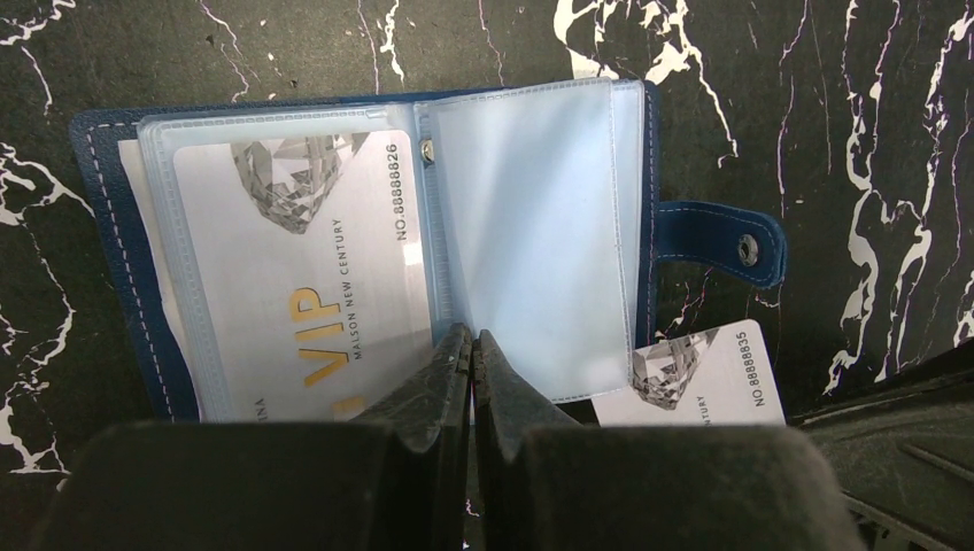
Question: State the lateral offset of the pale credit card at pixel (302, 211) with respect to the gripper tips. Reply in plain English.
Answer: Approximately 0.043 m left.

